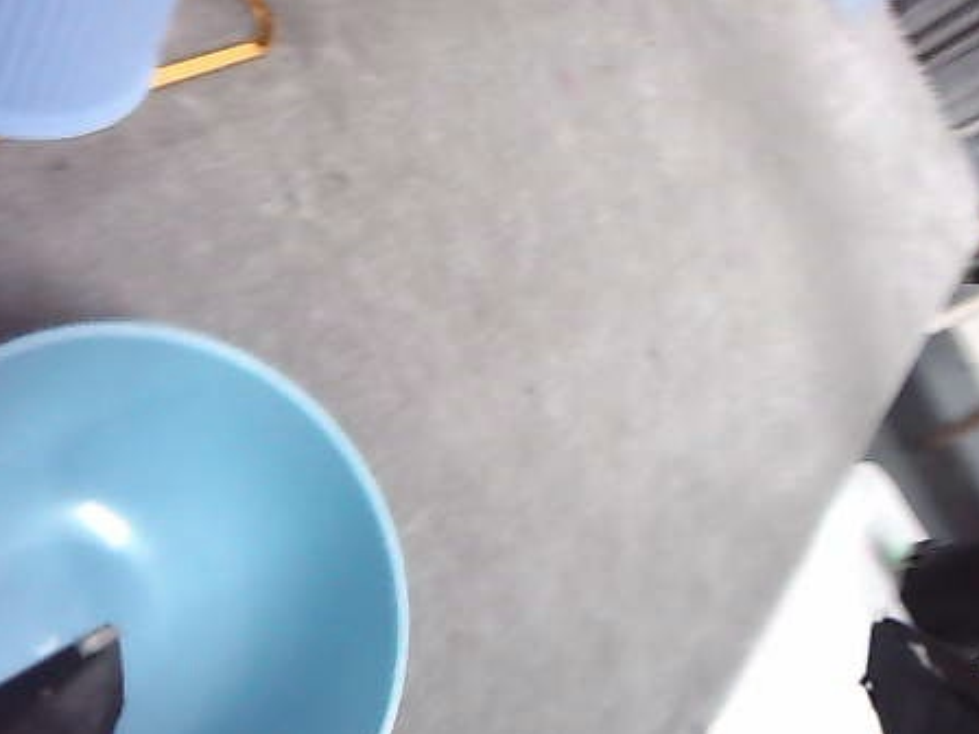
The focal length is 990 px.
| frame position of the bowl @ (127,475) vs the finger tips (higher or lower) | Higher |
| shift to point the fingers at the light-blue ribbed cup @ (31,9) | Left: 94 mm, up: 77 mm |
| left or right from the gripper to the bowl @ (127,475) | Left |
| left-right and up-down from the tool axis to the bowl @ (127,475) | Left: 92 mm, down: 28 mm |
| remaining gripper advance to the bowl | 119 mm |
